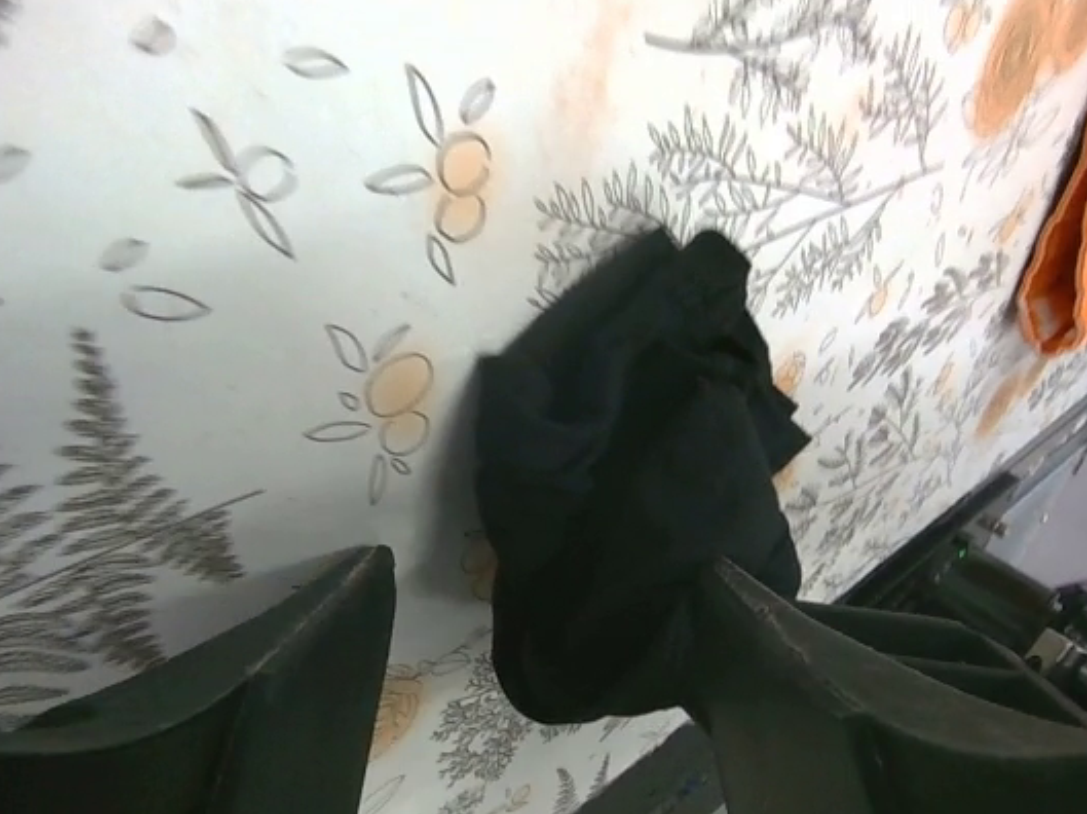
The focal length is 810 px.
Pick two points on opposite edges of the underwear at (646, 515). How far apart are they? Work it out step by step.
True span ≈ 9.4 cm
Edge pixels: (621, 245), (665, 707)
Apparent span = √((665 - 621)² + (707 - 245)²) = 464 px
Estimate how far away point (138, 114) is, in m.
0.090
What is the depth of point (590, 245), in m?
0.150
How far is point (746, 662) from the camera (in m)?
0.114
